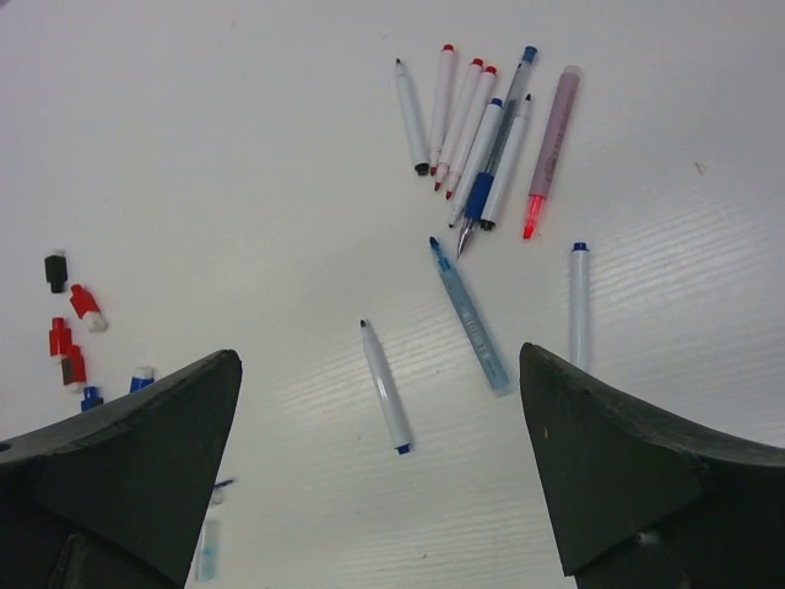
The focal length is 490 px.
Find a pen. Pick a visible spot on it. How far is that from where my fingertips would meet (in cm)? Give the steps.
Where the fingertips would meet: at (377, 360), depth ~ 14.9 cm
Pen: at (568, 82), depth ~ 29.0 cm
Forward = object depth - fingertip depth = 29.0 - 14.9 = 14.1 cm
Right of the fingertips ~ 11.0 cm
Down from the fingertips ~ -14.9 cm
Total distance = sqrt(forward**2 + right**2 + down**2) = sqrt(14.1**2 + 11.0**2 + (-14.9)**2) = 23.3 cm
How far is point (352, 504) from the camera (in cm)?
31.0
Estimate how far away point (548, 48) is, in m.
0.30
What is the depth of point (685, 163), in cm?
26.6
